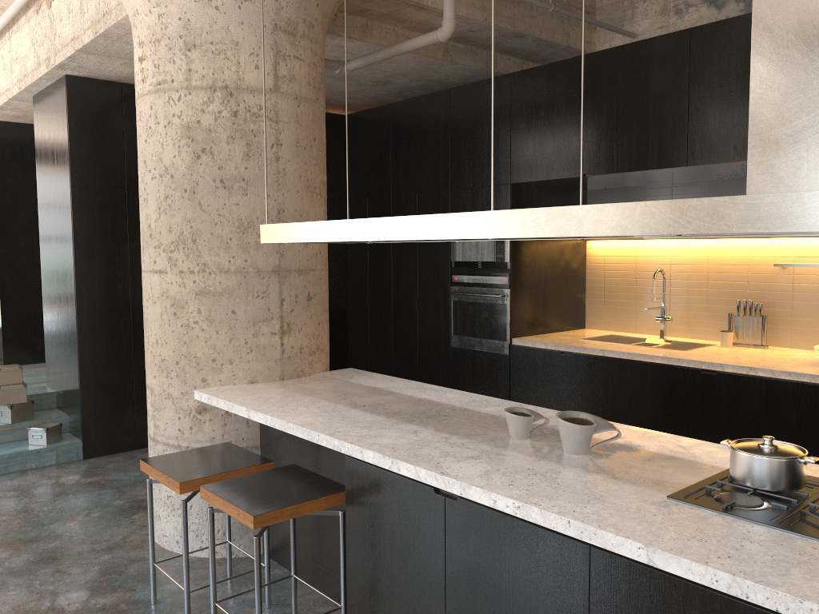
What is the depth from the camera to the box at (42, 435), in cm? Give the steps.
Edges: (27, 434), (61, 434)
Physical size across the line of sight: about 27.0 cm
Apparent size = 61 - 27 = 34 px
Focal length: about 710 px
Distance = focal length * physical size / apparent size = 710 * 27.0 / 34 = 563.8 cm
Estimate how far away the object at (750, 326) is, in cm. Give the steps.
Edges: (747, 300), (747, 346)
Physical size across the line of sight: about 33.5 cm
Apparent size = 346 - 300 = 46 px
Distance = focal length * physical size / apparent size = 710 * 33.5 / 46 = 517.1 cm
